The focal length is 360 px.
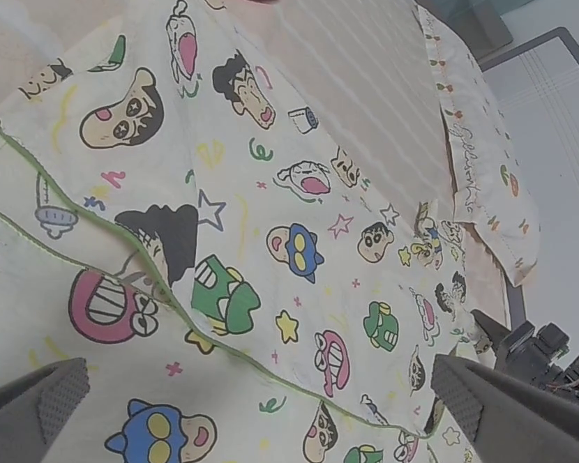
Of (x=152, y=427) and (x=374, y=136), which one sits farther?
(x=374, y=136)

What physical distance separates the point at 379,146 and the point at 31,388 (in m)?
0.432

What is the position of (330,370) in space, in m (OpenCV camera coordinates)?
(0.030, 0.101, 0.257)

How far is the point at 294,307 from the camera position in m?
0.248

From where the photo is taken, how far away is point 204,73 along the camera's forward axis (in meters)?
0.231

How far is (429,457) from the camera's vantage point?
0.327 meters

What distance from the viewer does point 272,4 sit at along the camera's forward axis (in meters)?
0.338

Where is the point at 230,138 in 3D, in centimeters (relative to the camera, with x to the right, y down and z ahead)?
(-4.1, -6.4, 24.2)

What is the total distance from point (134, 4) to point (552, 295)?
1005 mm

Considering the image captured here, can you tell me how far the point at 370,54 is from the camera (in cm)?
53.2

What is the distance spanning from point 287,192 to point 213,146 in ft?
0.233

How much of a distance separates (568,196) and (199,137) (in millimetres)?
1026

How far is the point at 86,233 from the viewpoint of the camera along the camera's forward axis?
0.514 ft

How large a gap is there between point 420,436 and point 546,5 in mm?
1701

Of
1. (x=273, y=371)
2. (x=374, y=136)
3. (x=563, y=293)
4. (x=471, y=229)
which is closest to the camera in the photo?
(x=273, y=371)

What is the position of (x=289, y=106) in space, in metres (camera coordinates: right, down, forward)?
(0.001, -0.107, 0.297)

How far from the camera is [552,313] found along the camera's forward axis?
2.529ft

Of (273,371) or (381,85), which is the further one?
(381,85)

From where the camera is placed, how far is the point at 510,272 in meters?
0.820

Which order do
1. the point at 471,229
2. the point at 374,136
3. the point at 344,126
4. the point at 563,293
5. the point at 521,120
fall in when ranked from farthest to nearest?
the point at 521,120
the point at 563,293
the point at 471,229
the point at 374,136
the point at 344,126

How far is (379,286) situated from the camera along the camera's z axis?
0.340m

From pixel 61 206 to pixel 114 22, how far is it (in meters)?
0.127

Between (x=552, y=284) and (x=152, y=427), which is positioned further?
(x=552, y=284)
